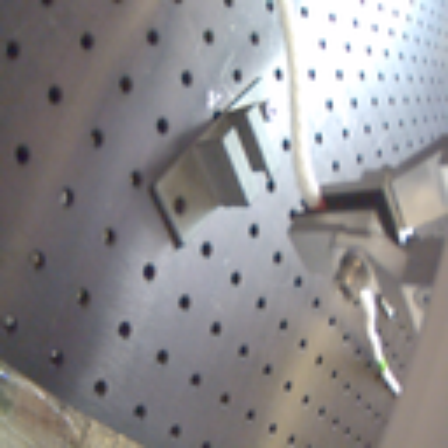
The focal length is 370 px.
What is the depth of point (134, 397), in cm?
17.3
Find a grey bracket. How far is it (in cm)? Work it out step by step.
Position in the image: (225, 166)
Endpoints: (193, 146), (247, 200)
Apparent size = sqrt((247 - 193)^2 + (200 - 146)^2) = 76 px
Real size: about 3.5 cm
Depth = focal length * real size / apparent size = 370 * 3.5 / 76 = 17.0 cm
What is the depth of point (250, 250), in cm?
21.5
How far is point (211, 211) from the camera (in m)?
0.19
